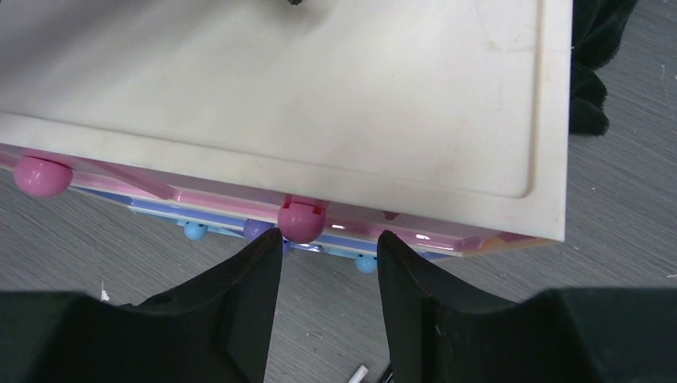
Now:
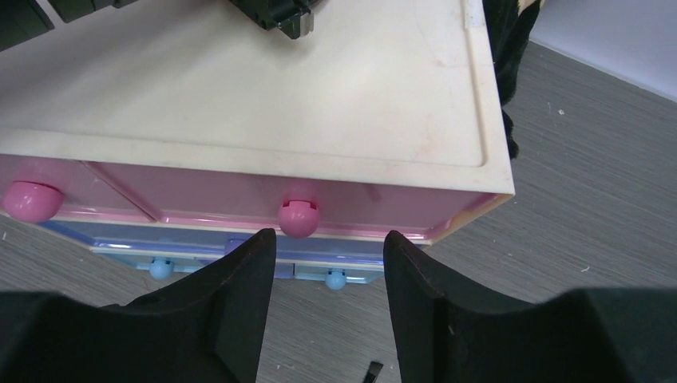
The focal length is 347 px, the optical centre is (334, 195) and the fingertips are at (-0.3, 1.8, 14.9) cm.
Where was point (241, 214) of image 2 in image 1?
[252, 199]
